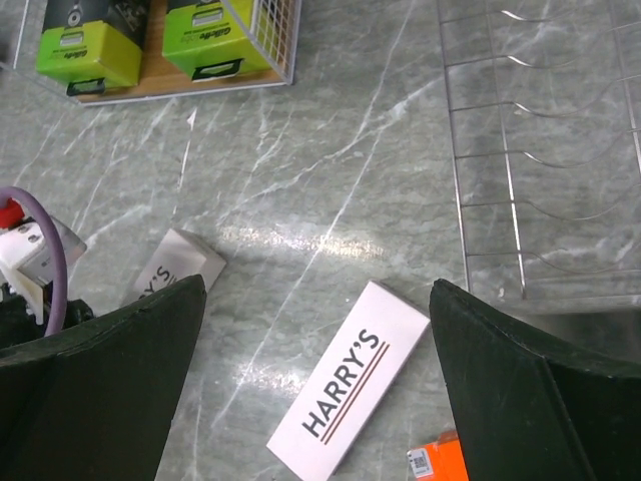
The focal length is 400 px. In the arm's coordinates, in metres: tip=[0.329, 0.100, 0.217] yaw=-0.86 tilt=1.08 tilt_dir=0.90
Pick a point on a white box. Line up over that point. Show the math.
White box: at (368, 351)
Going straight down, the gripper lands at: (398, 297)
Gap right in the image: about -0.025 m
Gap up in the image: about -0.043 m
Image right, in the arm's axes = (cos(yaw), sin(yaw)) = (cos(-0.86), sin(-0.86)) = (0.652, -0.758)
Image up, in the arm's axes = (-sin(yaw), cos(yaw)) = (0.758, 0.652)
Move = gap right * image right + gap up * image up = -0.025 * (0.652, -0.758) + (-0.043) * (0.758, 0.652) = (-0.049, -0.009) m
Target = tip + move = (0.329, 0.100) + (-0.049, -0.009) = (0.280, 0.091) m
Distance to move = sqrt((-0.049)^2 + (-0.009)^2) = 0.050 m
Lined up already (within 0.02 m)? 0.050 >= 0.02, so no
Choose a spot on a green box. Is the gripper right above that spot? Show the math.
Green box: at (92, 42)
Going straight down, the gripper lands at: (398, 297)
Gap right in the image: about -0.310 m
Gap up in the image: about 0.270 m
Image right, in the arm's axes = (cos(yaw), sin(yaw)) = (cos(-0.86), sin(-0.86)) = (0.652, -0.758)
Image up, in the arm's axes = (-sin(yaw), cos(yaw)) = (0.758, 0.652)
Move = gap right * image right + gap up * image up = -0.310 * (0.652, -0.758) + 0.270 * (0.758, 0.652) = (0.003, 0.411) m
Target = tip + move = (0.329, 0.100) + (0.003, 0.411) = (0.332, 0.511) m
Distance to move = sqrt(0.003^2 + 0.411^2) = 0.411 m
Lined up (within 0.02 m)? 0.411 >= 0.02, so no
